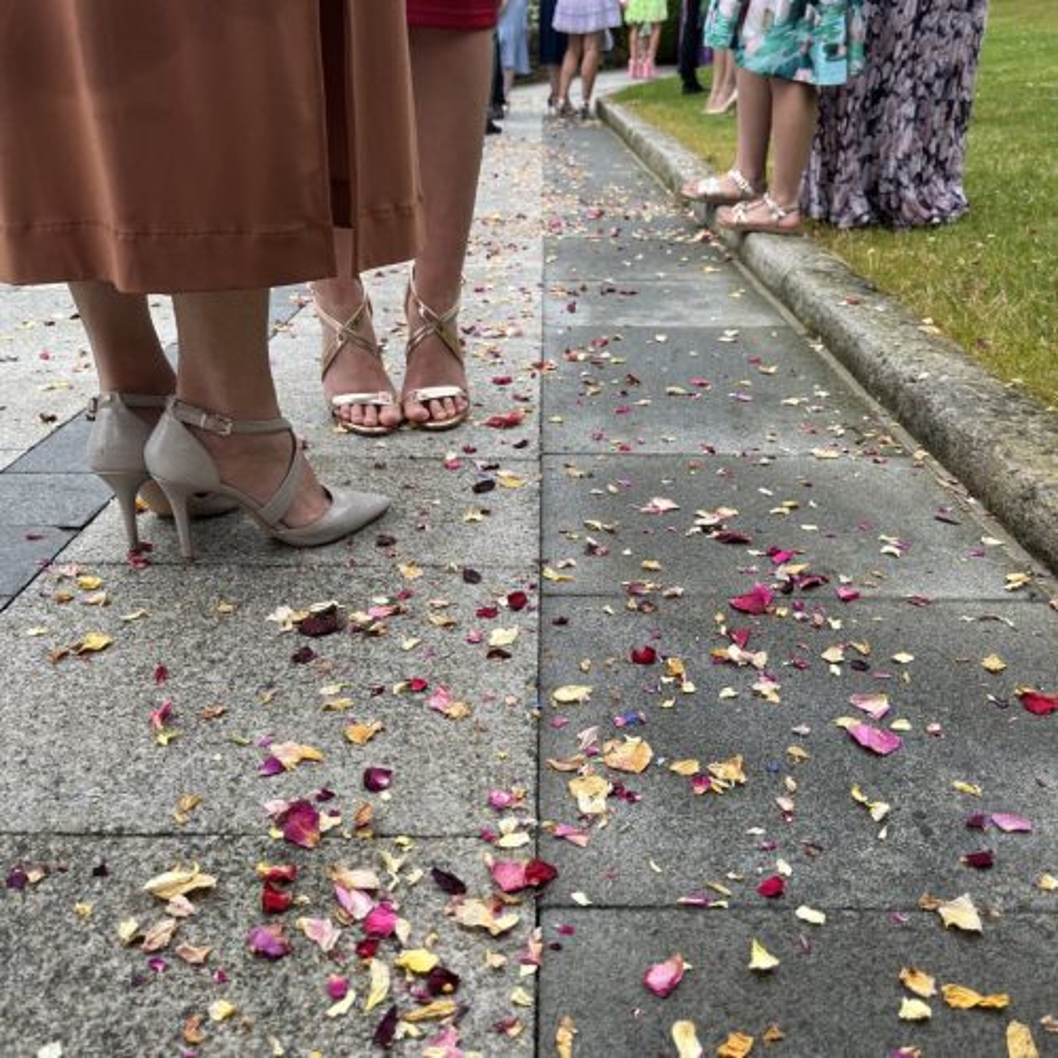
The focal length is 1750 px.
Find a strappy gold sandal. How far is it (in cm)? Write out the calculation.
Pixel: (449, 343)
Edge pixels: (413, 280), (445, 428)
Apparent size = √((445 − 413)² + (428 − 280)²) = 151 px
Actual size ≈ 17.6 cm
Depth = focal length × actual size / apparent size = 1750 × 17.6 / 151 = 204.0 cm
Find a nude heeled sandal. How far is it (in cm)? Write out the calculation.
Pixel: (204, 475)
Edge pixels: (149, 441), (362, 525)
Apparent size = √((362 − 149)² + (525 − 441)²) = 229 px
Actual size ≈ 21.2 cm
Depth = focal length × actual size / apparent size = 1750 × 21.2 / 229 = 162.0 cm
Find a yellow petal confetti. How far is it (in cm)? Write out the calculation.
Pixel: (178, 883)
Edge pixels: (144, 887), (212, 877)
Apparent size = √((212 − 144)² + (887 − 877)²) = 69 px
Actual size ≈ 5.0 cm
Depth = focal length × actual size / apparent size = 1750 × 5.0 / 69 = 126.8 cm
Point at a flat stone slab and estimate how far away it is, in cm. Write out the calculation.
Pixel: (773, 513)
Edge pixels: (544, 513), (1023, 559)
Apparent size = √((1023 − 544)² + (559 − 513)²) = 481 px
Actual size ≈ 47.9 cm
Depth = focal length × actual size / apparent size = 1750 × 47.9 / 481 = 174.3 cm
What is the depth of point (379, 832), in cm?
132.3
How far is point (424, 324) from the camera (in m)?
2.040
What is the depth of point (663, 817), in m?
1.340
